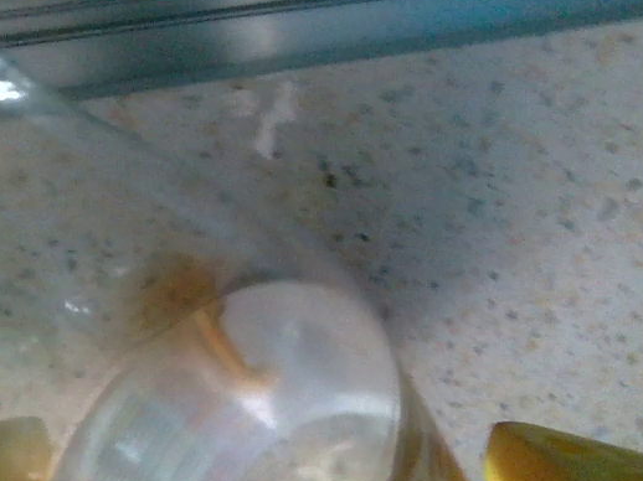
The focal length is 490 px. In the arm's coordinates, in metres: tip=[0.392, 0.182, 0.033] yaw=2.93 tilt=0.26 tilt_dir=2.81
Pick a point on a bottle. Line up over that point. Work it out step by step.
Bottle: at (245, 455)
Where the gripper would land: (238, 367)
Gap right in the image ≈ 0.000 m
Gap up in the image ≈ -0.028 m
Image right, in the arm's axes = (cos(yaw), sin(yaw)) = (cos(2.93), sin(2.93)) = (-0.978, 0.210)
Image up, in the arm's axes = (-sin(yaw), cos(yaw)) = (-0.210, -0.978)
Move = gap right * image right + gap up * image up = 0.000 * (-0.978, 0.210) + (-0.028) * (-0.210, -0.978) = (0.006, 0.027) m
New position = tip + move = (0.392, 0.182) + (0.006, 0.027) = (0.398, 0.209) m
Distance to move = sqrt(0.006^2 + 0.027^2) = 0.028 m
Lined up already (within 0.02 m)? 0.028 >= 0.02, so no
